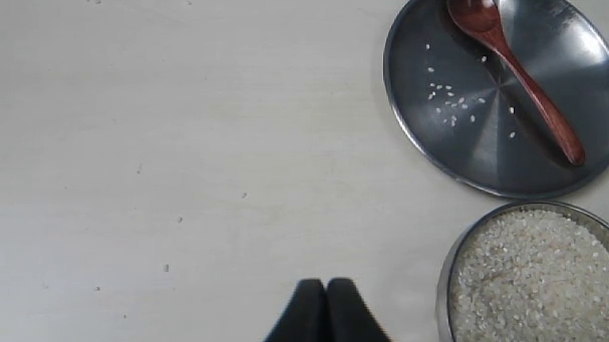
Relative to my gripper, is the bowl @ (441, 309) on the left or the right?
right
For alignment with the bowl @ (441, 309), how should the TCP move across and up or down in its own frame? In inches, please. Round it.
right 3; down 4
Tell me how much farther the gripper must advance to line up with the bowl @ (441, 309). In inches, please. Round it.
6
